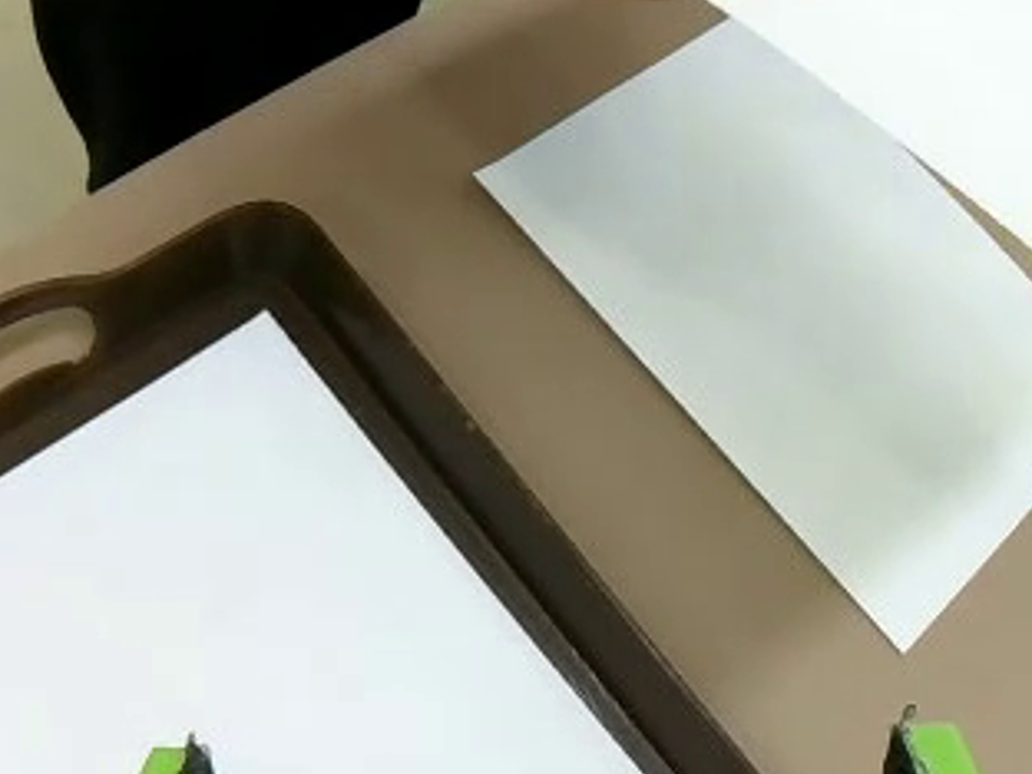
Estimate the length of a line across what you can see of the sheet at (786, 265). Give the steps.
Real size ≈ 29.3 cm
Endpoints: (626, 86), (1016, 522)
Apparent size = √((1016 − 626)² + (522 − 86)²) = 585 px
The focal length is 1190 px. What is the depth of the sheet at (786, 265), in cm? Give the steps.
Distance from the camera = focal length × real size / apparent size = 1190 × 29.3 / 585 = 59.6 cm
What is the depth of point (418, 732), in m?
0.45
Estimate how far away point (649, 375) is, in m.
0.54
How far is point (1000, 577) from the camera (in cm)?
53.0
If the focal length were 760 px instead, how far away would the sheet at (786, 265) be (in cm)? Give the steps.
Distance from the camera = focal length × real size / apparent size = 760 × 29.3 / 585 = 38.1 cm
